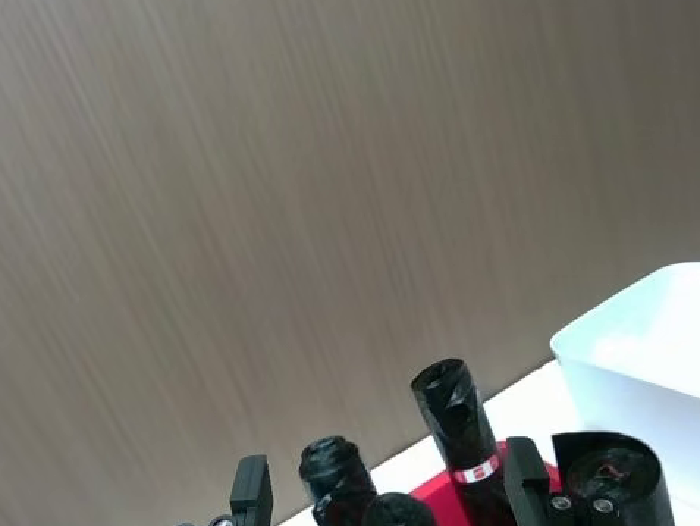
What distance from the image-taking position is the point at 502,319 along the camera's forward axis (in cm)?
65.8

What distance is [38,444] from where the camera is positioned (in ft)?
1.57

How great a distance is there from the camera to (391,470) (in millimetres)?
600

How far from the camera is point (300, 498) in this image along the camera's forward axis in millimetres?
582

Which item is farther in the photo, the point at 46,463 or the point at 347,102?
the point at 347,102

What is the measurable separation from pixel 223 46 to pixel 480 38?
0.878 ft

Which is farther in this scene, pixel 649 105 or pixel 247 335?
pixel 649 105

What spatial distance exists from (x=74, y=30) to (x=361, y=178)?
271mm

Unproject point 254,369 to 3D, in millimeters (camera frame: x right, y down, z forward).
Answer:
(-90, 101, 547)

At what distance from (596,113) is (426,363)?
35.6cm

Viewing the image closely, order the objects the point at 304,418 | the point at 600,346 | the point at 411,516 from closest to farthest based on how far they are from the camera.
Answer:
the point at 411,516
the point at 600,346
the point at 304,418

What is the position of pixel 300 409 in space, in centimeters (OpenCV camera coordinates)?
(-4.9, 14.4, 57.0)

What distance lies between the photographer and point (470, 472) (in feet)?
1.32

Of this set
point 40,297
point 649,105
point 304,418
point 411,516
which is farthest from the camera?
point 649,105

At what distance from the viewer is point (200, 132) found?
503mm

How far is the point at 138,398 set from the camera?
0.51m

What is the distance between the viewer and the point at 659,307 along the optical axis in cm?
55.7

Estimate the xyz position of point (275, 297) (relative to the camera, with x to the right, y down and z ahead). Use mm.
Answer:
(-70, 33, 547)

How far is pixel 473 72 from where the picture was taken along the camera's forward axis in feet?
1.98

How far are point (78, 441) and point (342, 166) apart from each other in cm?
33.8

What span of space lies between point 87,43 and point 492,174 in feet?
1.33

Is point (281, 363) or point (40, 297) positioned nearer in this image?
point (40, 297)

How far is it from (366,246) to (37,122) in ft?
0.99
